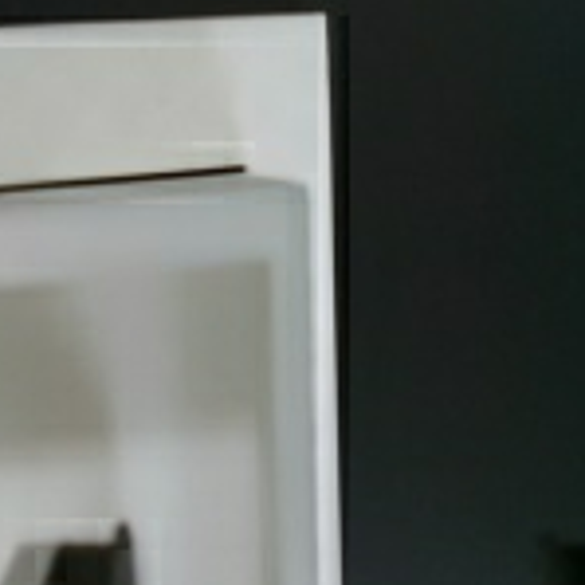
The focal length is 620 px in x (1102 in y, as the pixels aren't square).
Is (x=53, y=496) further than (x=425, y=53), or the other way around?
(x=425, y=53)

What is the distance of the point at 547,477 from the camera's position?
7.68 inches

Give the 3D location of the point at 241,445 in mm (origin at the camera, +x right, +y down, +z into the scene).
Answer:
(-13, 22, 156)

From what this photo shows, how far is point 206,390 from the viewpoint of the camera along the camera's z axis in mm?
155

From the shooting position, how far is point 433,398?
189 mm

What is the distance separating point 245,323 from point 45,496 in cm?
5.5

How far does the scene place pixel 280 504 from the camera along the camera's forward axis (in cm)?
15.7

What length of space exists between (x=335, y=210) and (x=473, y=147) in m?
0.043

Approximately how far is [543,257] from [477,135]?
0.099 ft

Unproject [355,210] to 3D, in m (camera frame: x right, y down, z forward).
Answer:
(0.019, -0.014, 0.183)

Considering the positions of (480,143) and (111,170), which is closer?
(111,170)

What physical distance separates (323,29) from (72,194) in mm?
64

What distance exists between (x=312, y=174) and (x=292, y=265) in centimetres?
1.3

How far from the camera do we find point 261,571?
15.9 centimetres

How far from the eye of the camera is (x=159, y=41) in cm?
14.5

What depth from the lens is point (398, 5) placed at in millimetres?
181

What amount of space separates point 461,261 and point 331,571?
0.068 metres

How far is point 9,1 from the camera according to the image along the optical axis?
16.7cm

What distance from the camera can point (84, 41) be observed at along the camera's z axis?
0.470ft

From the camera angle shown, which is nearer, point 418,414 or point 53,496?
point 53,496

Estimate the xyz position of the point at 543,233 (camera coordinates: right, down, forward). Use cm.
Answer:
(7.7, -1.0, 19.1)
